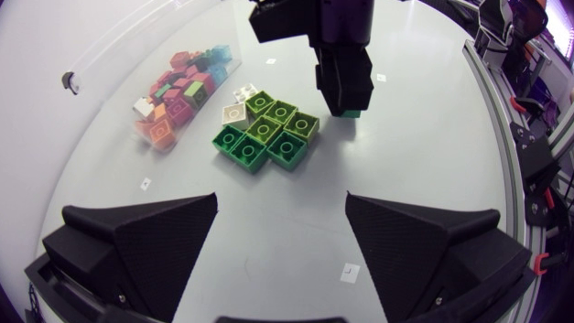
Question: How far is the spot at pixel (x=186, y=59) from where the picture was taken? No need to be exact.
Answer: The depth is 23 centimetres.

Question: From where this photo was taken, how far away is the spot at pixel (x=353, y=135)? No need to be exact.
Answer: I'd estimate 24 centimetres.

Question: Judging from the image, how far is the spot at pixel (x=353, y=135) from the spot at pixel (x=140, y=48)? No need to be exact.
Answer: Roughly 27 centimetres in a straight line.

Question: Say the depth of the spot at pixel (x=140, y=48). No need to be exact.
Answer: Somewhere near 16 centimetres.

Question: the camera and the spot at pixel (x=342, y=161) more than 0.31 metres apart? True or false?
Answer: false

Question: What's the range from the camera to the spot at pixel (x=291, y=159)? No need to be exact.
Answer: Somewhere near 21 centimetres.

